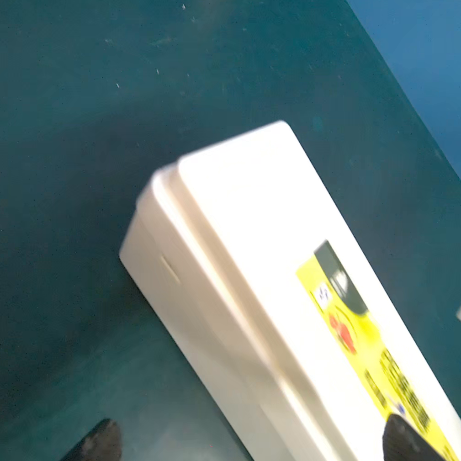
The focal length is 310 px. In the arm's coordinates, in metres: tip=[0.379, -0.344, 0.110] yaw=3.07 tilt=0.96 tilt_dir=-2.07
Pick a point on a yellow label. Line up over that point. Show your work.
Yellow label: pixel (321, 275)
Spot straight below the gripper: (165, 399)
Offset right in the picture ≈ 0.039 m
Offset up in the picture ≈ 0.049 m
Picture right, in the arm's axes = (cos(yaw), sin(yaw)) = (cos(3.07), sin(3.07)) = (-0.997, 0.072)
Picture up, in the arm's axes = (-sin(yaw), cos(yaw)) = (-0.072, -0.997)
Move = offset right × picture right + offset up × picture up = 0.039 × (-0.997, 0.072) + 0.049 × (-0.072, -0.997) = (-0.042, -0.046) m
New position = tip + move = (0.379, -0.344) + (-0.042, -0.046) = (0.337, -0.390) m
Distance to move = √((-0.042)² + (-0.046)²) = 0.062 m
Already lined up (within 0.02 m)? 0.062 ≥ 0.02, so no
